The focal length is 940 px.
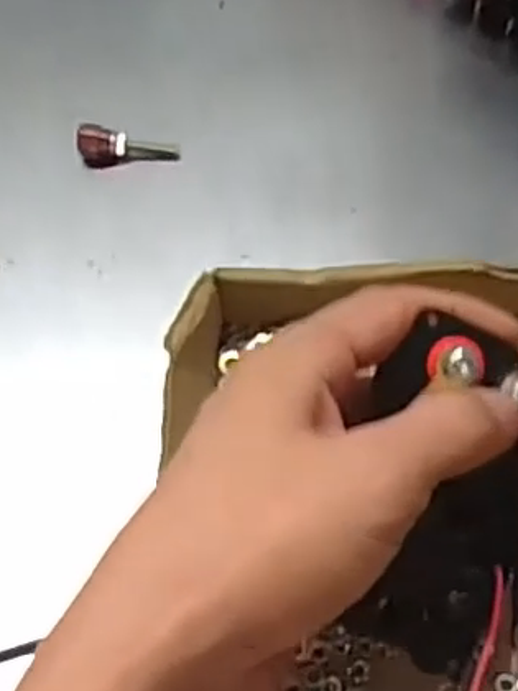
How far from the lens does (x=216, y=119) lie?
0.428 m

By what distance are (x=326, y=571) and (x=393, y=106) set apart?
28.0 centimetres

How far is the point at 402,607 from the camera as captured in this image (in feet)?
0.825

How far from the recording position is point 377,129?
16.61 inches

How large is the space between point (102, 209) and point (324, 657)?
21.2 cm

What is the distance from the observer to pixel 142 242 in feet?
1.303

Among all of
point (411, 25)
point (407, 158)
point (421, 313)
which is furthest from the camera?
point (411, 25)

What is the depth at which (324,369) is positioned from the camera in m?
0.238

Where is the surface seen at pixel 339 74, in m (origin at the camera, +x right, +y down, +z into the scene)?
(0.037, -0.122, 0.440)

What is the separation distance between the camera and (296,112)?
0.427m

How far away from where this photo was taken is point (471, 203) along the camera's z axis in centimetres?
40.0

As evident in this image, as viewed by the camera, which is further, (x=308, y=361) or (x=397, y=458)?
(x=308, y=361)

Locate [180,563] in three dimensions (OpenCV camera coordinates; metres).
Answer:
(-0.017, 0.047, 0.202)

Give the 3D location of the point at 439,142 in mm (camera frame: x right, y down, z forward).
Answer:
(79, -88, 419)

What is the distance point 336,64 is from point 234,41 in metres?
0.051

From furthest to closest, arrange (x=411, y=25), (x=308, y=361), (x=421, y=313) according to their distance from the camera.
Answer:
(x=411, y=25), (x=421, y=313), (x=308, y=361)

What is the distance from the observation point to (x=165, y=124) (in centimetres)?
42.9

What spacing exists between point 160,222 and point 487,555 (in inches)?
8.31

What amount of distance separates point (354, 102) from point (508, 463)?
227 mm

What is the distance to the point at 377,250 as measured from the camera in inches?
15.10

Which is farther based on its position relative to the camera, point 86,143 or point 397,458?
point 86,143
